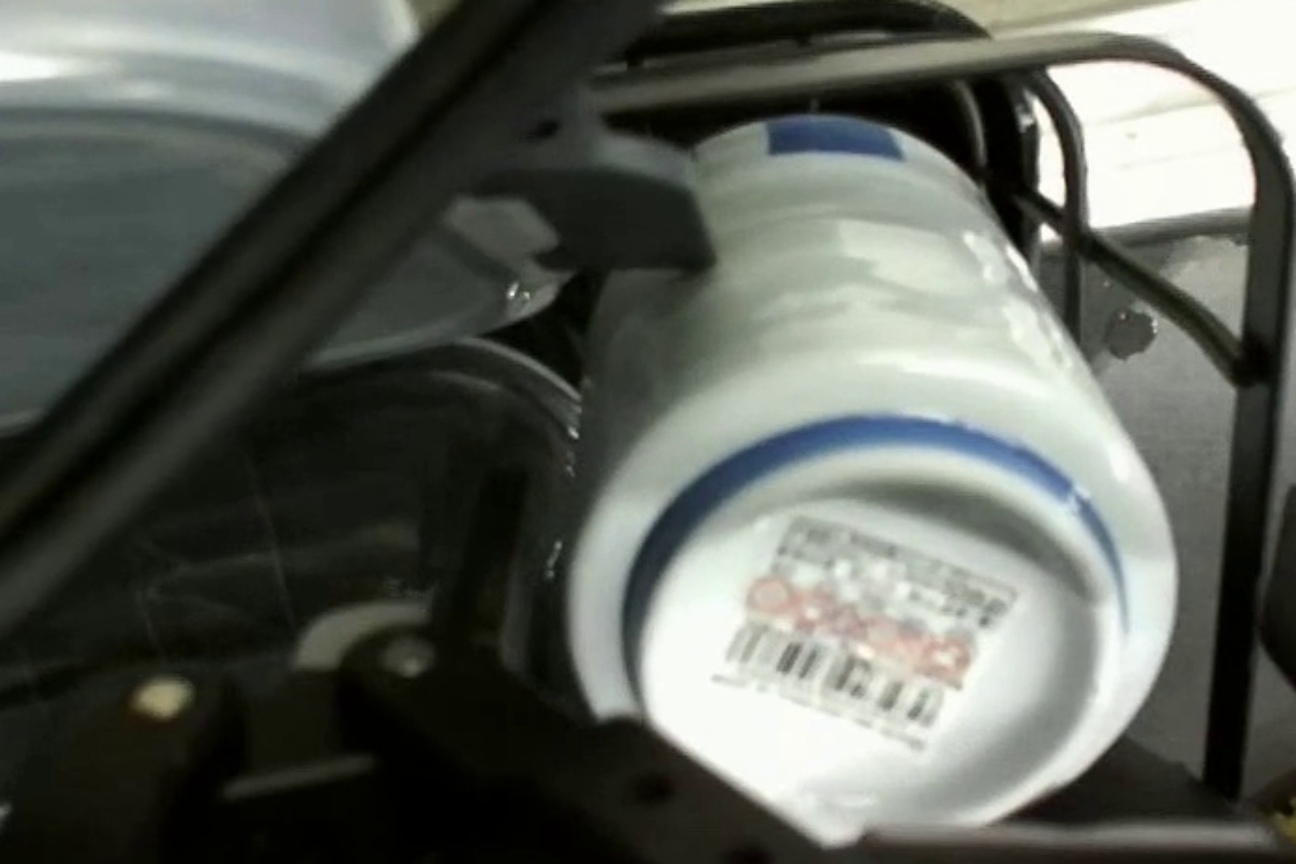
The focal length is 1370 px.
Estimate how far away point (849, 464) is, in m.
0.145
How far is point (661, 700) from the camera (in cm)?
15.6
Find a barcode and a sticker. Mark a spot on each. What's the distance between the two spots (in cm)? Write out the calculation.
Barcode: pixel (818, 670), depth ≈ 15.7 cm
Sticker: pixel (868, 618), depth ≈ 15.5 cm
Offset across the image ≈ 0.8 cm
Depth offset = 15.7 − 15.5 = 0.2 cm
Distance = √(offset across the image² + depth offset²) = √(0.8² + 0.2²) = 0.8 cm
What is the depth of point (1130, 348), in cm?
29.9
